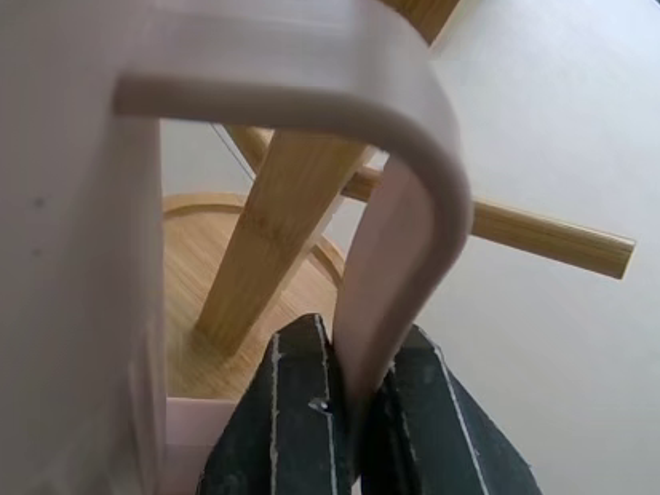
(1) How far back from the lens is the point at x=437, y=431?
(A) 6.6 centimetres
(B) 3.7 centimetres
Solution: A
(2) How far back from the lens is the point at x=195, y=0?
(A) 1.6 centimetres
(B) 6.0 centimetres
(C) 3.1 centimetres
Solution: B
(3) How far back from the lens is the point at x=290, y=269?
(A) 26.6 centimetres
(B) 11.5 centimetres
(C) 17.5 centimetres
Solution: C
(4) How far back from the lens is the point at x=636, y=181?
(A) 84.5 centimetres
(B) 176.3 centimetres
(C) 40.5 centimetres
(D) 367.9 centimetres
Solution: C
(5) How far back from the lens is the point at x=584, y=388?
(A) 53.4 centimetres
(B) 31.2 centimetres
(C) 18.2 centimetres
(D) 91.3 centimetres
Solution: B
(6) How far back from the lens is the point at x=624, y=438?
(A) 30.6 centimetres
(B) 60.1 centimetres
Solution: A
